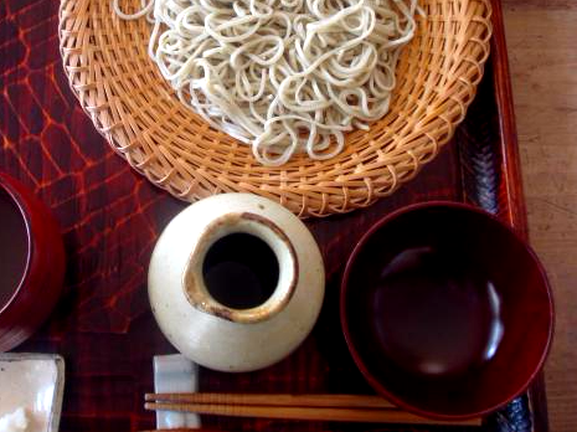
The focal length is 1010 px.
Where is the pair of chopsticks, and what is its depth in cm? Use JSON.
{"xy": [293, 406], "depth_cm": 54.5}
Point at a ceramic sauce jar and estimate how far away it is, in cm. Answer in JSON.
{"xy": [236, 282], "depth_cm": 53.2}
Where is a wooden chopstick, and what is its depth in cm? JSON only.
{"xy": [305, 412], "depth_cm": 54.5}
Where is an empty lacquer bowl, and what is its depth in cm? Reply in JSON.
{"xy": [446, 310], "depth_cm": 55.6}
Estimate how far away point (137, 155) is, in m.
0.587
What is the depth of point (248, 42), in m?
0.622
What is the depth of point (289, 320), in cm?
49.1
